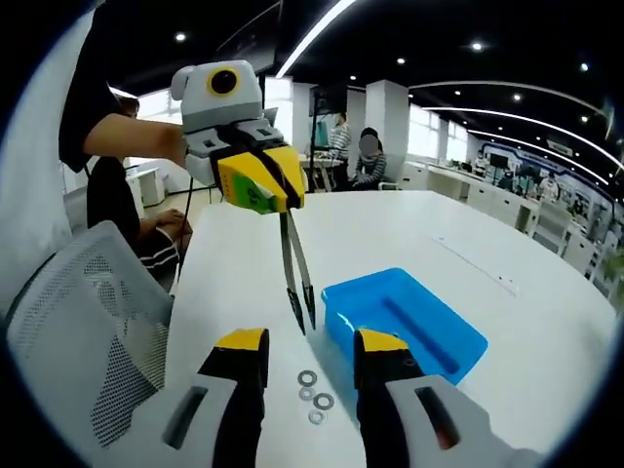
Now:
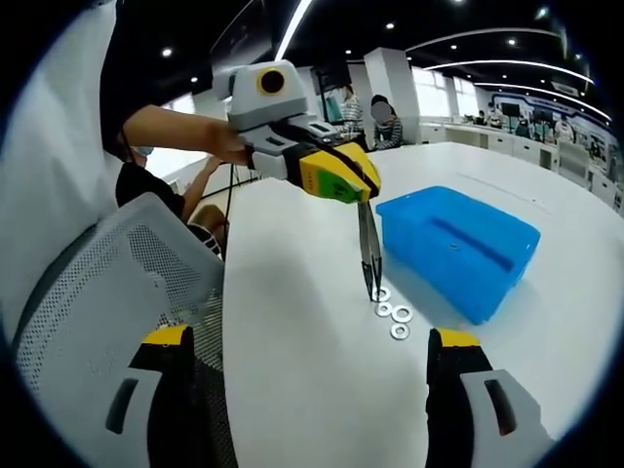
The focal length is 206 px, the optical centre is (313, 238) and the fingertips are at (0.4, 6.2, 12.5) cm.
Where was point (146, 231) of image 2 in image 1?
[102, 262]
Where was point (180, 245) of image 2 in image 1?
[133, 278]
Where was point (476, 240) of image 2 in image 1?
[422, 330]
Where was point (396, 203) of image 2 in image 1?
[347, 287]
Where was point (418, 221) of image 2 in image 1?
[366, 305]
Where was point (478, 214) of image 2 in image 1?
[429, 306]
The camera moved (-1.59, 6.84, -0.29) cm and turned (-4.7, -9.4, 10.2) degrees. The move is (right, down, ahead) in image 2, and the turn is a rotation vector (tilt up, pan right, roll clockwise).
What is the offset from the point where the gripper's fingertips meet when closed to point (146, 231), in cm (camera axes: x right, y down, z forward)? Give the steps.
In image 1: (102, 262)
Lens distortion: too large to triangulate
Estimated depth ≈ 19.9 cm
Right of the camera ≈ -21.1 cm
Down from the camera ≈ -0.9 cm
From the fingertips = (right, down, depth) - fingertips = (-21.1, -0.9, 19.9) - (0.4, 6.2, 12.5) = (-21.5, -7.1, 7.4) cm
Is that point where the fingertips would close? no
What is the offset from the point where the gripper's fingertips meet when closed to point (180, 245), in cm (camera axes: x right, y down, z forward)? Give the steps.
In image 1: (133, 278)
Lens distortion: too large to triangulate
Estimated depth ≈ 24.2 cm
Right of the camera ≈ -18.2 cm
Down from the camera ≈ 0.9 cm
From the fingertips = (right, down, depth) - fingertips = (-18.2, 0.9, 24.2) - (0.4, 6.2, 12.5) = (-18.6, -5.3, 11.7) cm
Is that point where the fingertips would close? no
